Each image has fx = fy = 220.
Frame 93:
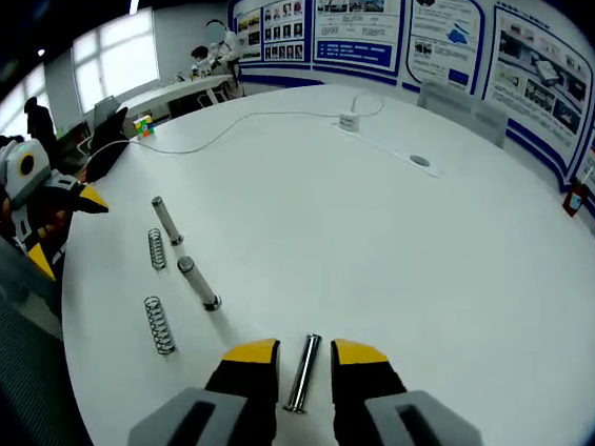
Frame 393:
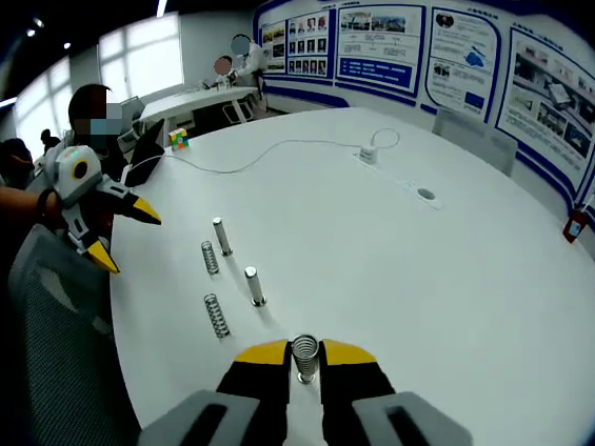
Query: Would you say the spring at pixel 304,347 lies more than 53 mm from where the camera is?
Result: yes
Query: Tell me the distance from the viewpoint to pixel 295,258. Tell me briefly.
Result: Around 290 mm.
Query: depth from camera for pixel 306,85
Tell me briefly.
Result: 2957 mm.
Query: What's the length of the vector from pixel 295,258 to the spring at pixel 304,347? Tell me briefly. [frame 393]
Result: My estimate is 181 mm.
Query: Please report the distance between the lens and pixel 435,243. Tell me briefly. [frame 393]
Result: Looks like 306 mm.
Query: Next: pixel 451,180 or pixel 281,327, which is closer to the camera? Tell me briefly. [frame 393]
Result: Pixel 281,327 is nearer.
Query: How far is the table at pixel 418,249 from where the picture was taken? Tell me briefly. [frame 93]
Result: Maybe 207 mm.
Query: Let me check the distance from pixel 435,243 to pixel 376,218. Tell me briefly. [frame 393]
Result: Around 109 mm.
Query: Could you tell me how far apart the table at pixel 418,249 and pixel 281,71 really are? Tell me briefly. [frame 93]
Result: Roughly 3508 mm in a straight line.
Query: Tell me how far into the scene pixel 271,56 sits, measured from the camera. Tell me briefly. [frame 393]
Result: Estimated at 3229 mm.
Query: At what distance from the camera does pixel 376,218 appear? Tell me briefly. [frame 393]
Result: Depth: 352 mm.
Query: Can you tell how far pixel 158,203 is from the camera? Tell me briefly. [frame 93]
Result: I'd say 177 mm.
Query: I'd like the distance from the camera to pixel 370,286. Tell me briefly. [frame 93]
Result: 179 mm or so.
